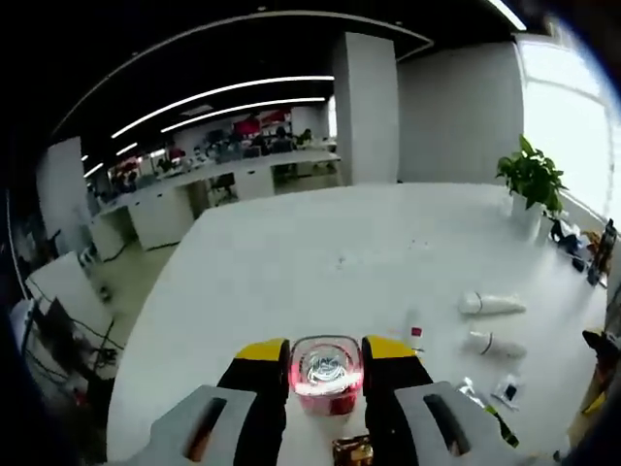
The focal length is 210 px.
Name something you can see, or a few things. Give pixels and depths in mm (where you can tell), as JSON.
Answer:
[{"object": "small red-marked bottle", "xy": [415, 336], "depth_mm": 240}, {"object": "potted plant", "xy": [532, 177]}, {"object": "clear bottle", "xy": [326, 377]}]

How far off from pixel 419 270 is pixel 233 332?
0.38m

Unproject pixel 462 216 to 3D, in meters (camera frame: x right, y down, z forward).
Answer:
(0.541, -0.112, 0.645)

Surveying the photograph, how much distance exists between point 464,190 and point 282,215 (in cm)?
102.2

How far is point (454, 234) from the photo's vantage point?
1.730ft

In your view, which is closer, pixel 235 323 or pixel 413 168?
pixel 235 323

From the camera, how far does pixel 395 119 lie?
7.431 ft

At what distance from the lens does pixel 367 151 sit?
8.018 ft

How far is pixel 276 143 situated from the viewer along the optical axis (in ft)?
12.15

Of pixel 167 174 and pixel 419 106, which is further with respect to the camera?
pixel 167 174

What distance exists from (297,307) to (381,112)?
8.975 feet

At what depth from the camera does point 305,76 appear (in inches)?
126.62

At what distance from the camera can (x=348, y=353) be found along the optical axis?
85mm

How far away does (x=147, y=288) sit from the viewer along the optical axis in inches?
56.69

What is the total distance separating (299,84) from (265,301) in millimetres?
5321

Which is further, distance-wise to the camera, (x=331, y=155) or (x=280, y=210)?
(x=331, y=155)

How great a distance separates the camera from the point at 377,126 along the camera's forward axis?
2285 millimetres

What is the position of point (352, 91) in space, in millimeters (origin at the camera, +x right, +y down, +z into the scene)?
(398, -1898, 2007)
